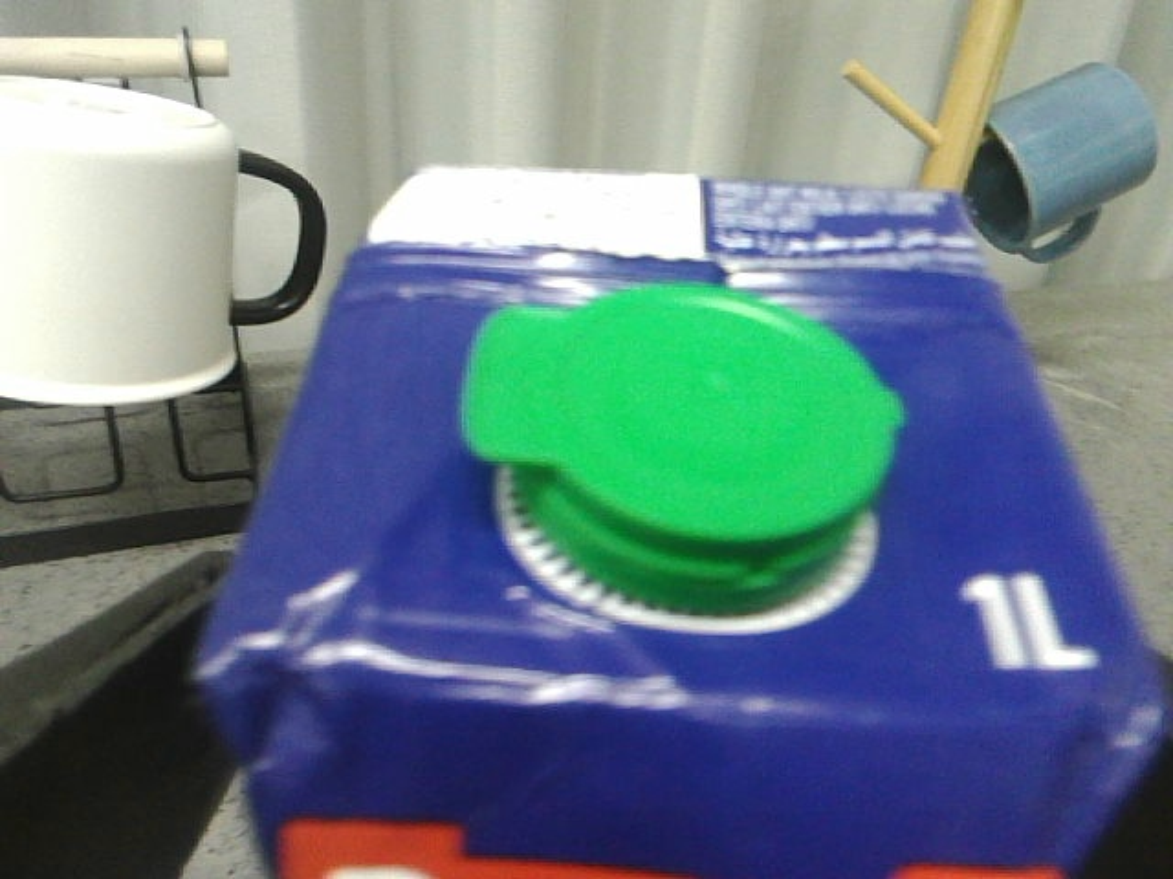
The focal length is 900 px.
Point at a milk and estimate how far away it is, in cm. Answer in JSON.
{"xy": [679, 621], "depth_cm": 6.5}
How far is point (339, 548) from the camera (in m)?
0.067
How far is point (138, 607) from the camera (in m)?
0.078
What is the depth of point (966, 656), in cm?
6.5
